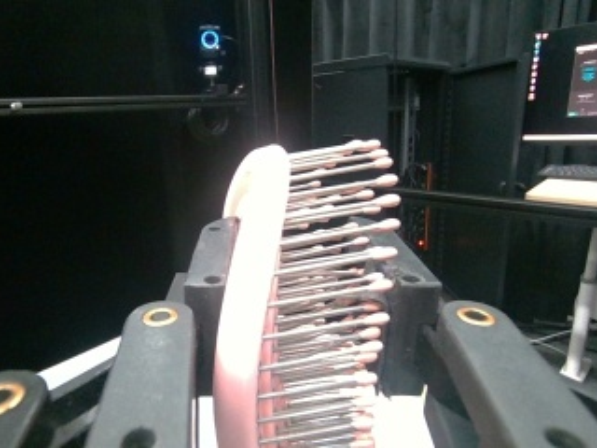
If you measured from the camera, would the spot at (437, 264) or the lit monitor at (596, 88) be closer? For the spot at (437, 264) versus the lit monitor at (596, 88), closer to the camera is the lit monitor at (596, 88).
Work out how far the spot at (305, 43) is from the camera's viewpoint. The spot at (305, 43) has a depth from the camera of 1.39 m.
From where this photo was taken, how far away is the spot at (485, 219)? From the lens, the spot at (485, 219) is about 1.69 m away.
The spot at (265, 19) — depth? The spot at (265, 19) lies at roughly 1.36 m from the camera.
